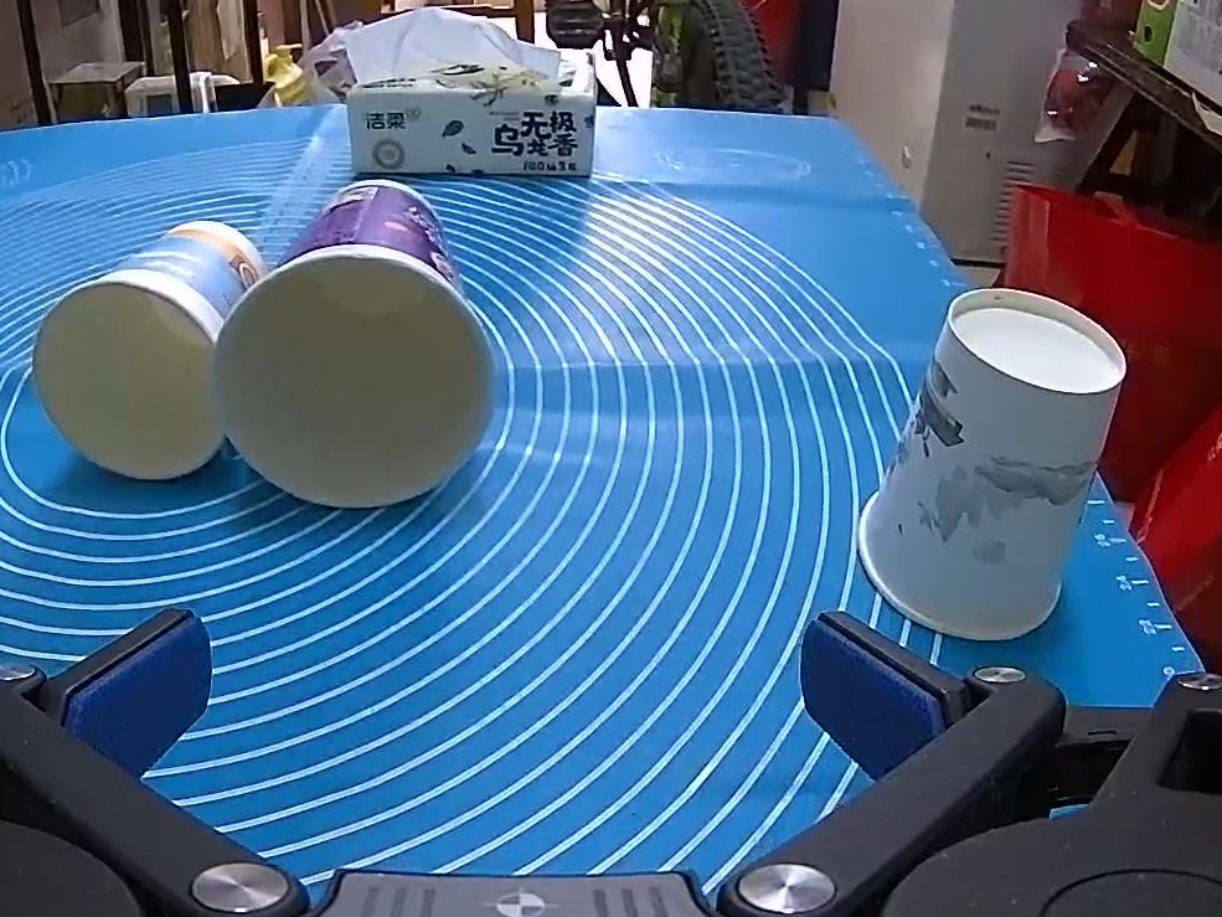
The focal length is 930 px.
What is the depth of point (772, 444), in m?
0.30
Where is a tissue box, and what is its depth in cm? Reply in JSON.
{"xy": [491, 119], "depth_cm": 46.6}
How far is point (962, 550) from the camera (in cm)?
22.0
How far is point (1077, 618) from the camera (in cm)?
23.2
